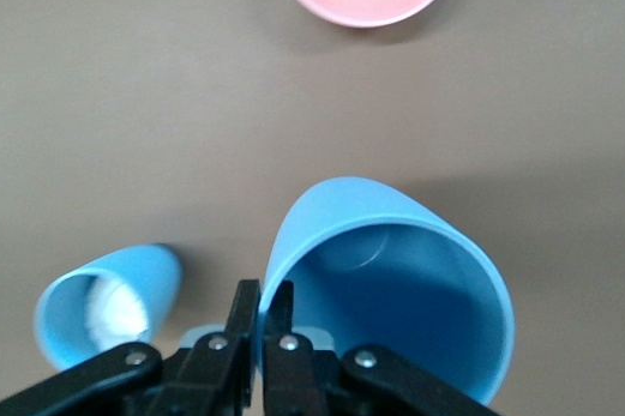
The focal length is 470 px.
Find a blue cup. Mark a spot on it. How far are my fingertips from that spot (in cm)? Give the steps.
Where the fingertips would meet: pixel (267, 309), depth ≈ 16.4 cm
Blue cup: pixel (112, 301), depth ≈ 36.6 cm
Forward = object depth - fingertip depth = 36.6 - 16.4 = 20.2 cm
Right of the fingertips ≈ -13.7 cm
Down from the fingertips ≈ 6.8 cm
Straight-line distance = √(forward² + right² + down²) = √(20.2² + (-13.7)² + 6.8²) = 25.3 cm
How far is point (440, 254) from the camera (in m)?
0.194
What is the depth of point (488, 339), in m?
0.156
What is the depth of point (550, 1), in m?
0.378
